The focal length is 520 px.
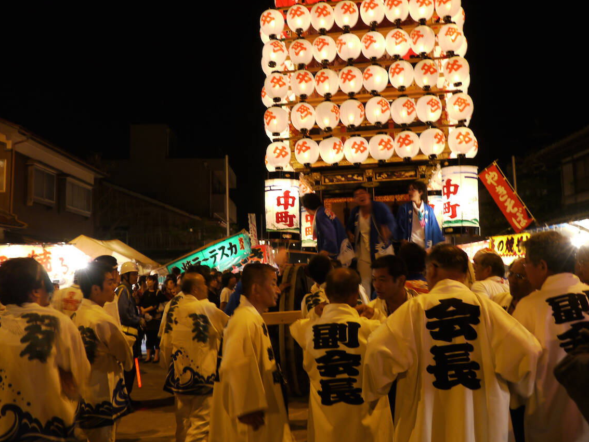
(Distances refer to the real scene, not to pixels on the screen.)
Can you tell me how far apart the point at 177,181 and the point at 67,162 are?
1460 cm

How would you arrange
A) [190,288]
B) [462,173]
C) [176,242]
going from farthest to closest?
[176,242]
[462,173]
[190,288]

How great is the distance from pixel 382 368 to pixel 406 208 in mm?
4922

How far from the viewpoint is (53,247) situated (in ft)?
40.2

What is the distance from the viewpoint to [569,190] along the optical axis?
23.1m

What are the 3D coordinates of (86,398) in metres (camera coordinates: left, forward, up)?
(1.96, 4.94, -1.67)

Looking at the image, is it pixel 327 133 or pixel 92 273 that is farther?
pixel 327 133

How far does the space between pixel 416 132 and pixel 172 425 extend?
7206 mm

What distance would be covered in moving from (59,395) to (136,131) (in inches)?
1413

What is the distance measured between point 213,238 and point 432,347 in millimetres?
29470

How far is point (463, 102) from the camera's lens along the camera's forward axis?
11390 millimetres

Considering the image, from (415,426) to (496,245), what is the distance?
1153cm

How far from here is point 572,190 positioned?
75.0 ft

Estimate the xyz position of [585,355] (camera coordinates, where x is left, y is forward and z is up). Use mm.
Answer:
(-1102, 1954, -511)

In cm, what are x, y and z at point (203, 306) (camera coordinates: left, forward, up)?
(116, 662, -108)

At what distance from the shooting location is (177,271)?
1307 centimetres

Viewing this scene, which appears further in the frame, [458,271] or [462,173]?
[462,173]

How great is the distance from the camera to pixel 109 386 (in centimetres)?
503

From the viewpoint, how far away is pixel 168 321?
674 centimetres

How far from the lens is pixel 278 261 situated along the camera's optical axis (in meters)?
9.66

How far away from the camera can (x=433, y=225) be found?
8320 millimetres

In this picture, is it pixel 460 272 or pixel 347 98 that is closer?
pixel 460 272

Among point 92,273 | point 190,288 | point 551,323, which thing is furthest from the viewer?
point 190,288
